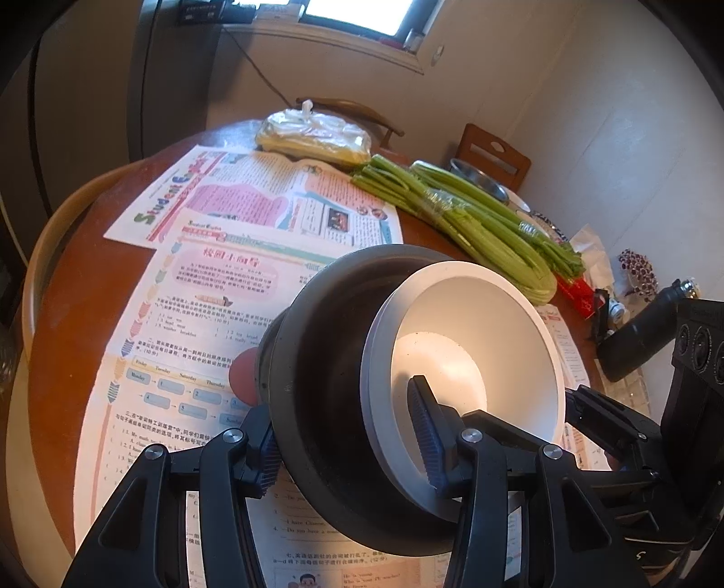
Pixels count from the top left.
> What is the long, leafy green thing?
A bunch of celery-like vegetables
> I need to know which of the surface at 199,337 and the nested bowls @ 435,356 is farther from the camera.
the surface at 199,337
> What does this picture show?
Black grippers are at a white bowl and a dark bowl above a wooden table spread with printed papers and green vegetables.
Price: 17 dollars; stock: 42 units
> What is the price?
17 dollars
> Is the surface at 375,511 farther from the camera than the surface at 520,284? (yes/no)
no
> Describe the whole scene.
A round wooden table is covered with printed newspaper sheets, with green stalks and a plastic-wrapped yellowish item toward the back. In front, black grippers are at a white bowl set against a larger dark bowl. Wooden chairs, pale walls and a bright window are in the background.
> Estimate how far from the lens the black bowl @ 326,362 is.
approx. 11.1 centimetres
